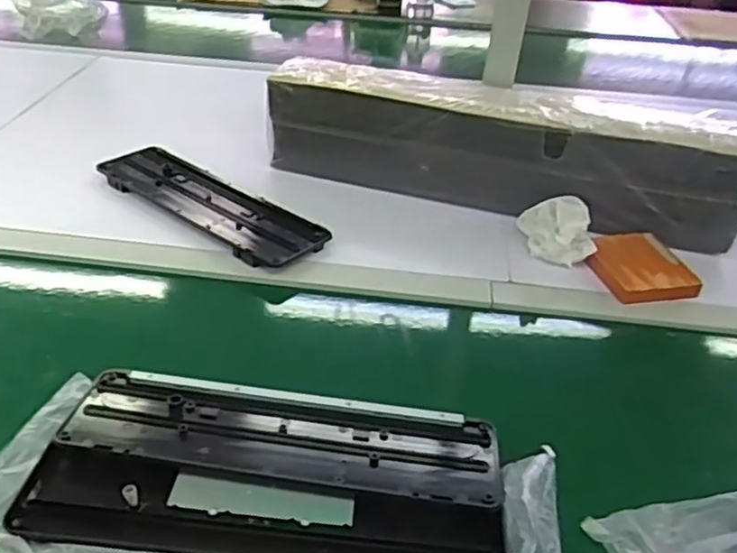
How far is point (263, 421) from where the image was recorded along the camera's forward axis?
582mm

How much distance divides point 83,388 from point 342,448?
0.798ft

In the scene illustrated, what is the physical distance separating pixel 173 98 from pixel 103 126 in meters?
0.15

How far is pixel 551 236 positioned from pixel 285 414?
1.294 ft

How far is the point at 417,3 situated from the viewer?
1.82m

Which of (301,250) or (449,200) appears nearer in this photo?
(301,250)

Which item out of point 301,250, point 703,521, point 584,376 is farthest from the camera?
point 584,376

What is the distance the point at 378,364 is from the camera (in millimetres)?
1497

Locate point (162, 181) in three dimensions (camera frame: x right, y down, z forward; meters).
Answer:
(-0.279, -0.128, 0.912)

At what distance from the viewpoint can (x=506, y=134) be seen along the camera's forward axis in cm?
83.9

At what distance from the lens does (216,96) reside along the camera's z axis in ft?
4.53

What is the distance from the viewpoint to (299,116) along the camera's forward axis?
94.2cm

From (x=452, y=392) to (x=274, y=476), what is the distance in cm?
90.4

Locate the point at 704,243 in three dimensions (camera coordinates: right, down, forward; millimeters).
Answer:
(416, -41, 863)

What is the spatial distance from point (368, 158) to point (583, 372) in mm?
514

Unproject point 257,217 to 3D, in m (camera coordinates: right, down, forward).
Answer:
(-0.142, -0.075, 0.867)

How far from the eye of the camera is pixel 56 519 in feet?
1.63

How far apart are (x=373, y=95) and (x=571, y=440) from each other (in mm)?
707

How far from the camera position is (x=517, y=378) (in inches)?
49.74

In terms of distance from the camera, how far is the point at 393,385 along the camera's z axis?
149.7 cm

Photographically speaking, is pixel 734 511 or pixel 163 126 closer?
pixel 734 511

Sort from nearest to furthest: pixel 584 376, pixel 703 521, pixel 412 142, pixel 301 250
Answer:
pixel 703 521 → pixel 301 250 → pixel 412 142 → pixel 584 376

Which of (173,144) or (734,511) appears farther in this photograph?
(173,144)
